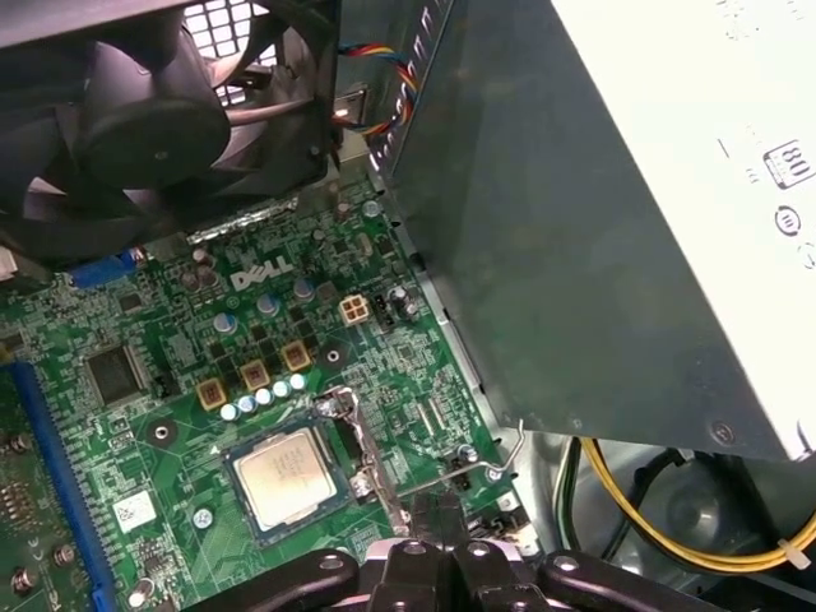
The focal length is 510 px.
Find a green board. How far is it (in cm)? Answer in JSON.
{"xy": [406, 379], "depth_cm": 22.6}
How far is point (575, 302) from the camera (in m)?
0.139
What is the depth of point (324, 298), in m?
0.224
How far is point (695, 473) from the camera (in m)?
0.254
